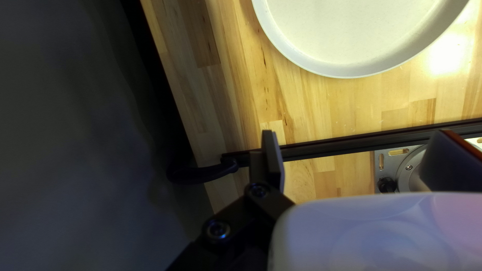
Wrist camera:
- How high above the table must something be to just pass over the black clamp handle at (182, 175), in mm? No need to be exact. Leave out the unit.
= 46
